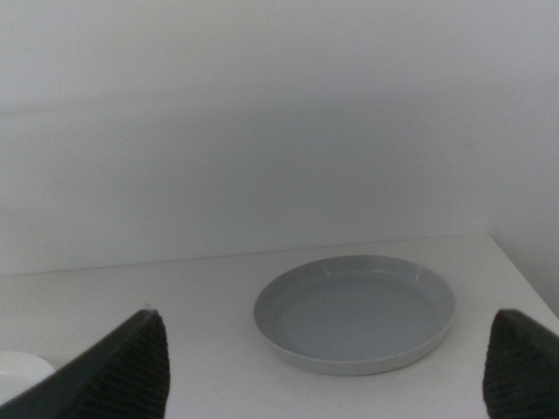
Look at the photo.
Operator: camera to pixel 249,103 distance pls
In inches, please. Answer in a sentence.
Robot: The estimated depth of pixel 249,103 from the camera is 23.4 inches.
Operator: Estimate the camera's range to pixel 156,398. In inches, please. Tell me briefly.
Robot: The image puts pixel 156,398 at a depth of 4.4 inches.
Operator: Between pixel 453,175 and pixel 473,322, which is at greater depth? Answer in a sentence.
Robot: In terms of distance to the camera, between pixel 453,175 and pixel 473,322 the larger belongs to pixel 453,175.
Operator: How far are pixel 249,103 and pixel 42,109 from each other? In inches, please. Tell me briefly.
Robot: The Euclidean distance from pixel 249,103 to pixel 42,109 measures 9.2 inches.
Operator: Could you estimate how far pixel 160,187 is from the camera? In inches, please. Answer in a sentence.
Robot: Relative to the camera, pixel 160,187 sits at a depth of 24.9 inches.
